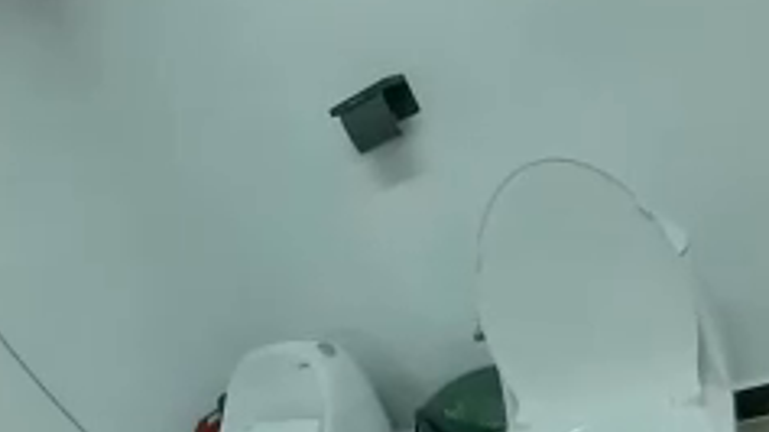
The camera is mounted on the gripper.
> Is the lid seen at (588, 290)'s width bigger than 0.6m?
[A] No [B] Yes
[A]
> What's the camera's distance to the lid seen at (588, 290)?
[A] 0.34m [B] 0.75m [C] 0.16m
[B]
